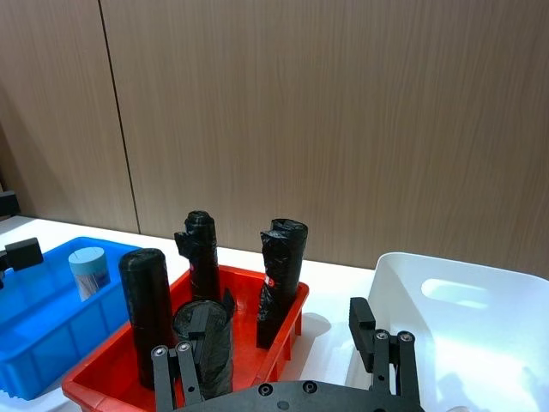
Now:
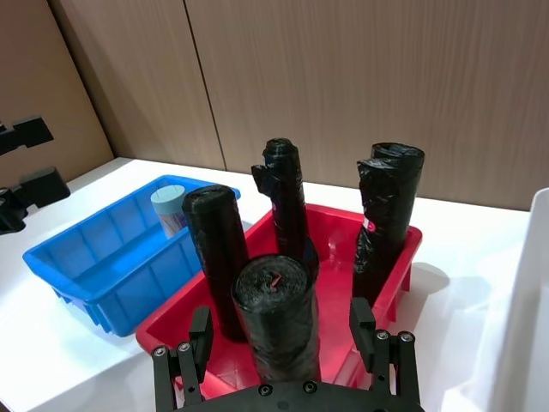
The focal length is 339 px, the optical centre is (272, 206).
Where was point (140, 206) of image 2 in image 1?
[50, 267]
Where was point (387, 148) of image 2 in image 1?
[282, 222]
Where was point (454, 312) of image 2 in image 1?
[333, 350]
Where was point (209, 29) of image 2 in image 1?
[136, 111]
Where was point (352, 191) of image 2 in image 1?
[256, 255]
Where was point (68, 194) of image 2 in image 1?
[36, 253]
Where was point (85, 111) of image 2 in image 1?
out of view
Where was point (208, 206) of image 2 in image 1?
[142, 265]
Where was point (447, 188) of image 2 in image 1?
[329, 253]
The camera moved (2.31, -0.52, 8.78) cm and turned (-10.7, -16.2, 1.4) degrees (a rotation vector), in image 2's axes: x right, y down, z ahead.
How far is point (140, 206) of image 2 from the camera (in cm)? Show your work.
Same point in image 1: (50, 267)
Lens distortion: small
Corrected for the turn = (50, 267) rotated by (10.7, 16.2, -1.4) degrees = (171, 203)
Shift in x = 171 - 140 = 31 px
Pixels from centre = 171 - 272 = -101 px
Depth = (focal length * move right - pixels from centre * move ahead) / shift = (339 * 2.31 - (-101) * 8.78) / 31 = (783.09 - (-886.78)) / 31 = 1669.87 / 31 = 53.9 cm
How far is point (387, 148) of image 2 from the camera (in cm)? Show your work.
Same point in image 1: (282, 222)
Lens distortion: small
Corrected for the turn = (282, 222) rotated by (10.7, 16.2, -1.4) degrees = (382, 156)
Shift in y = 156 - 148 = 8 px, too small to triangulate
Depth ≈ 30.9 cm
